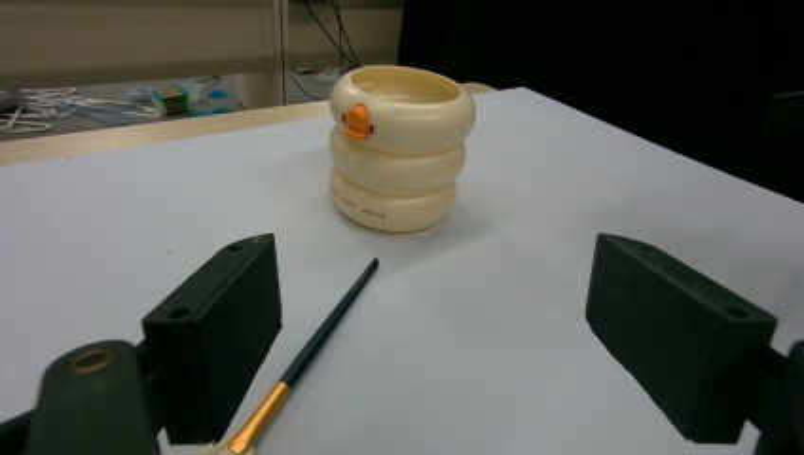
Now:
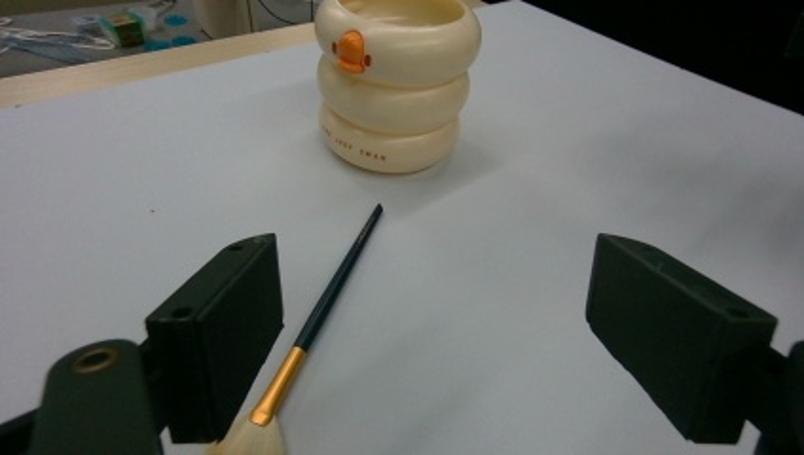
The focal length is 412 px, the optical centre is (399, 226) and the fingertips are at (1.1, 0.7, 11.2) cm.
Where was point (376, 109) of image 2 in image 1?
[378, 172]
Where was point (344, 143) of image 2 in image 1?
[348, 201]
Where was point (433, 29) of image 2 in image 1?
[432, 106]
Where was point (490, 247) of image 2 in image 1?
[479, 303]
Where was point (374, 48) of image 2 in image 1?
[378, 119]
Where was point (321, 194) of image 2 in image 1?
[323, 246]
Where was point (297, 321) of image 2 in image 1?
[285, 359]
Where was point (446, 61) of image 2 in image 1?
[443, 133]
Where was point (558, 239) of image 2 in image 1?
[548, 299]
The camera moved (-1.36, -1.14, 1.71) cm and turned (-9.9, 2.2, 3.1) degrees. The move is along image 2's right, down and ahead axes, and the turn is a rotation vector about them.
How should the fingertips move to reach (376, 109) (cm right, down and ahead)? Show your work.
In image 1: (378, 172)
Lens distortion: small
Corrected for the turn = (378, 172) rotated by (9.9, -2.2, -3.1) degrees = (356, 99)
Shift in x = 356 - 376 = -20 px
Pixels from centre = 356 - 399 = -43 px
Depth = (focal length · move right - pixels from centre · move ahead) / shift = (412 · (-1.36) - (-43) · 1.71) / (-20) = (-560.32 - (-73.53)) / (-20) = -486.79 / (-20) = 24.3 cm
Right of the camera = (x - centre x) · depth / focal length = (376 - 399) · 24.3 / 412 = -1.4 cm
Down from the camera = (y - centre y) · depth / focal length = (109 - 226) · 24.3 / 412 = -6.9 cm
From the fingertips = (right, down, depth) - fingertips = (-1.4, -6.9, 24.3) - (1.1, 0.7, 11.2) = (-2.5, -7.6, 13.1) cm
Is that point where the fingertips would close? no
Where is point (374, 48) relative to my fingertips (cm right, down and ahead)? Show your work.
In image 1: (378, 119)
Lens distortion: small
Corrected for the turn = (378, 119) rotated by (9.9, -2.2, -3.1) degrees = (352, 40)
Shift in x = 352 - 374 = -22 px
Pixels from centre = 352 - 399 = -47 px
Depth = (focal length · move right - pixels from centre · move ahead) / shift = (412 · (-1.36) - (-47) · 1.71) / (-22) = (-560.32 - (-80.37)) / (-22) = -479.95 / (-22) = 21.8 cm
Right of the camera = (x - centre x) · depth / focal length = (374 - 399) · 21.8 / 412 = -1.3 cm
Down from the camera = (y - centre y) · depth / focal length = (48 - 226) · 21.8 / 412 = -9.4 cm
From the fingertips = (right, down, depth) - fingertips = (-1.3, -9.4, 21.8) - (1.1, 0.7, 11.2) = (-2.4, -10.1, 10.6) cm
Is that point where the fingertips would close? no
